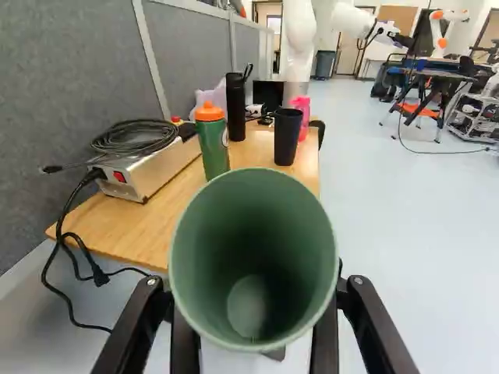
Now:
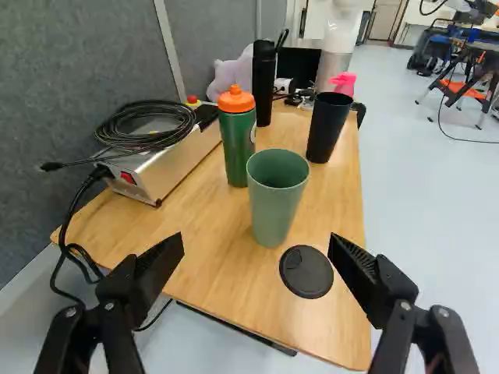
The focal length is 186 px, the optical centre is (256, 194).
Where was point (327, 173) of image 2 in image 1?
[292, 173]
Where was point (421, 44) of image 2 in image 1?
[380, 75]
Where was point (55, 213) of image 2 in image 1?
[50, 214]
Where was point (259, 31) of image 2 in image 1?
[234, 68]
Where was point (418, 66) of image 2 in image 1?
[380, 94]
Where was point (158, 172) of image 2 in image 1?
[145, 173]
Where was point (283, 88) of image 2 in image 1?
[256, 111]
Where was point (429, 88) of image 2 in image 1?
[389, 111]
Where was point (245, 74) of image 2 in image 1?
[221, 100]
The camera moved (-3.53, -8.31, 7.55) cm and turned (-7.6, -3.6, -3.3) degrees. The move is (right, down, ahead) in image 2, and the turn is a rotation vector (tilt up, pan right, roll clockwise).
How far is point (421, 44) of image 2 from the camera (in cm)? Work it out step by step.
Same point in image 1: (380, 75)
Lens distortion: too large to triangulate
Estimated depth: about 379.0 cm
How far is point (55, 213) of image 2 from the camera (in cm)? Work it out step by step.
Same point in image 1: (50, 214)
Lens distortion: too large to triangulate
Estimated depth: about 39.3 cm
